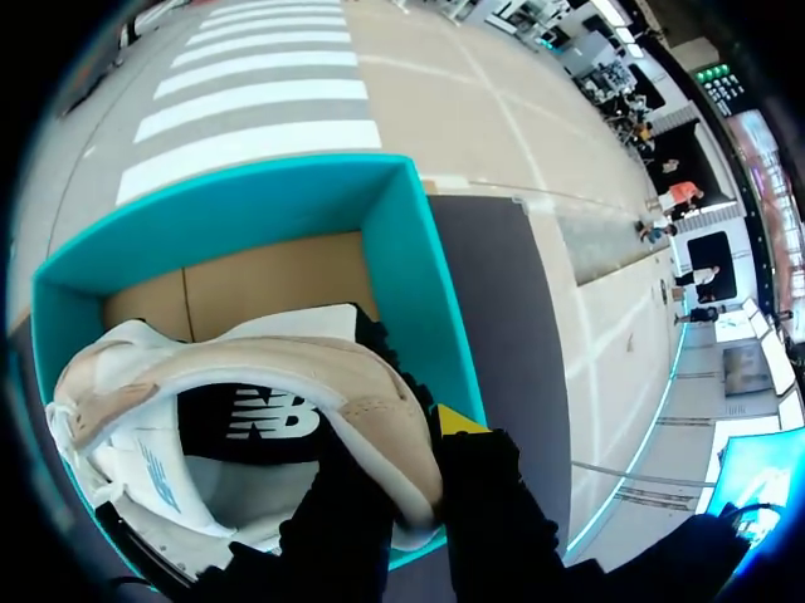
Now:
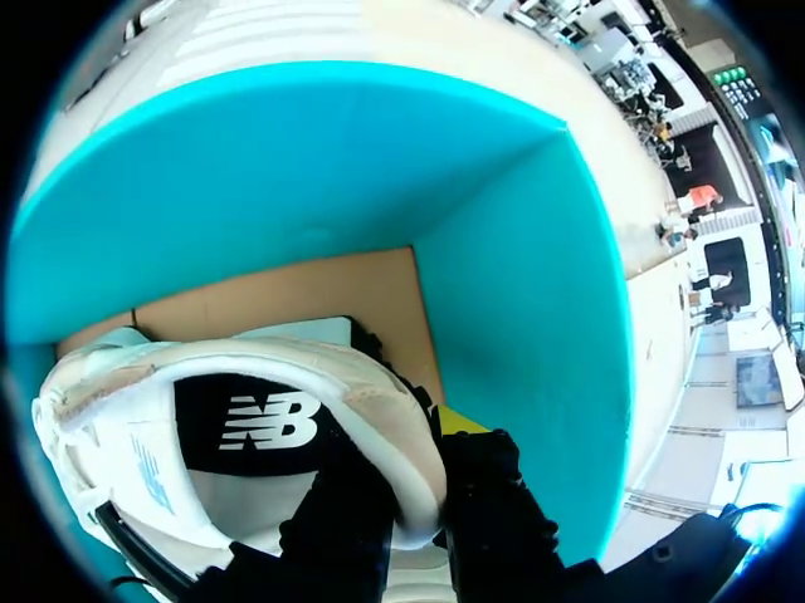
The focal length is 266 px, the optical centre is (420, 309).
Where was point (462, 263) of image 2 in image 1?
[378, 233]
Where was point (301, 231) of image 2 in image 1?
[295, 219]
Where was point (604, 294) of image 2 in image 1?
[420, 229]
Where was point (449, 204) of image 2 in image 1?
[369, 202]
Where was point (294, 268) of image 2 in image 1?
[290, 243]
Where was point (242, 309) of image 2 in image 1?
[258, 266]
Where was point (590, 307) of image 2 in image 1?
[417, 236]
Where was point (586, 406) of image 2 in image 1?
[427, 288]
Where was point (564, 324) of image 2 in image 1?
[411, 248]
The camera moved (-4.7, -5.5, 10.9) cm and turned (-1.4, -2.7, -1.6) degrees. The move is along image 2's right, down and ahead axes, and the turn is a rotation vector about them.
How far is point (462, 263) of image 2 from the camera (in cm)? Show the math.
Match in image 1: (378, 233)
Lens distortion: small
Corrected for the turn = (378, 233) rotated by (1.4, 2.7, 1.6) degrees = (393, 225)
Shift in x = 393 - 462 = -69 px
Pixels from centre = 393 - 420 = -27 px
Depth = (focal length × move right - pixels from centre × move ahead) / shift = (266 × (-4.7) - (-27) × 10.9) / (-69) = (-1250.2 - (-294.3)) / (-69) = -955.9 / (-69) = 13.9 cm
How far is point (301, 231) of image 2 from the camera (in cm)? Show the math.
Match in image 1: (295, 219)
Lens distortion: too large to triangulate
Depth by eye ≈ 10.7 cm
